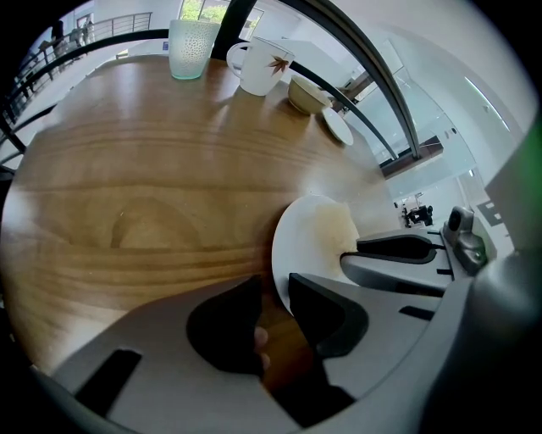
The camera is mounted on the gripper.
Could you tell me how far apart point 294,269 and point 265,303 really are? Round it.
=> Straight line: 4 cm.
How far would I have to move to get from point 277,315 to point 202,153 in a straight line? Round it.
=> approx 17 cm
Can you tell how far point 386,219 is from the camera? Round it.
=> It's about 31 cm away.
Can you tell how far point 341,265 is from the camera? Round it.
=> That's 12 cm.
